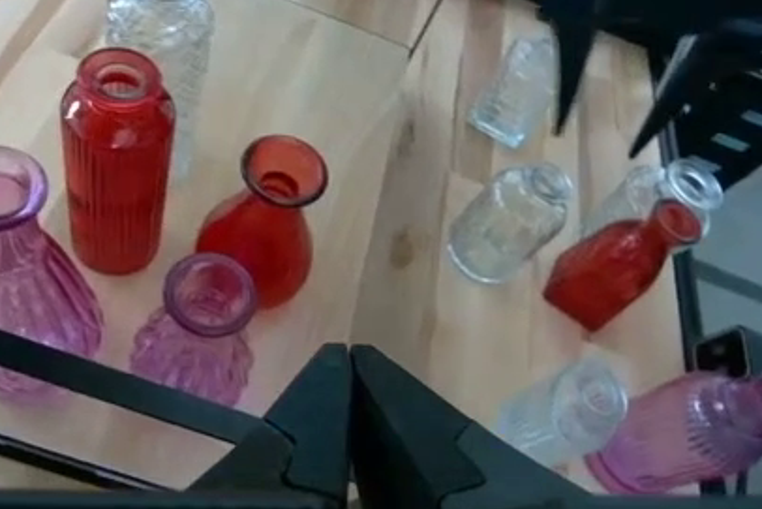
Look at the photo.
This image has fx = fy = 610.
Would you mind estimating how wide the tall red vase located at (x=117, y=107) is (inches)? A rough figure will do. 2 inches
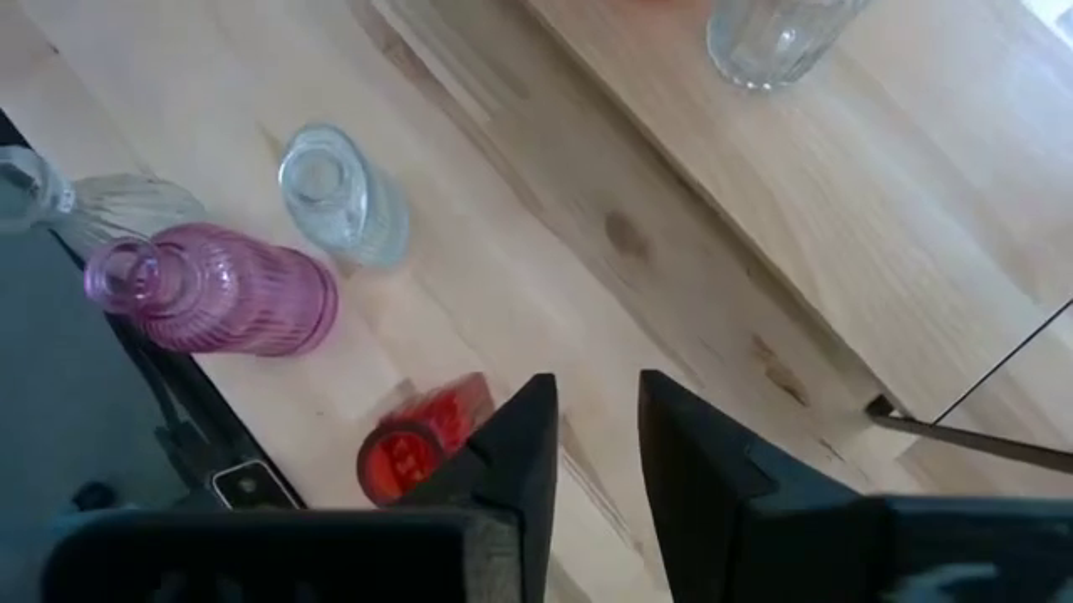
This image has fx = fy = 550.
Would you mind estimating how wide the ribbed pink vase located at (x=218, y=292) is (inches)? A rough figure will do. 2 inches
